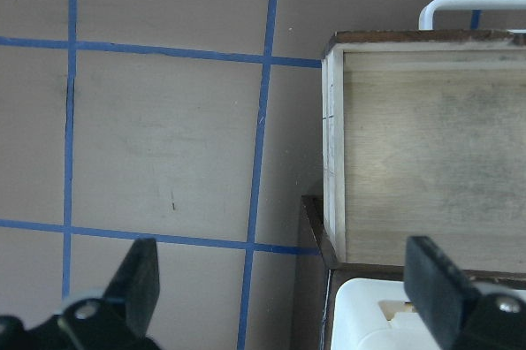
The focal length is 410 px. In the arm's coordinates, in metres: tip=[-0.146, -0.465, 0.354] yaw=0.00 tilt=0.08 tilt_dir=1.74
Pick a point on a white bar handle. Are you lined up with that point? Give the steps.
White bar handle: pixel (450, 3)
Spot straight below the gripper: (272, 136)
Offset right in the image ≈ 0.151 m
Offset up in the image ≈ 0.129 m
Image right, in the arm's axes = (cos(yaw), sin(yaw)) = (cos(0.00), sin(0.00)) = (1.000, 0.000)
Image up, in the arm's axes = (-sin(yaw), cos(yaw)) = (0.000, 1.000)
Move = offset right × image right + offset up × image up = 0.151 × (1.000, 0.000) + 0.129 × (0.000, 1.000) = (0.151, 0.129) m
Goal = tip + move = (-0.146, -0.465) + (0.151, 0.129) = (0.005, -0.336) m
Length of the move = √(0.151² + 0.129²) = 0.199 m
Lined up (within 0.02 m)? 0.199 ≥ 0.02, so no
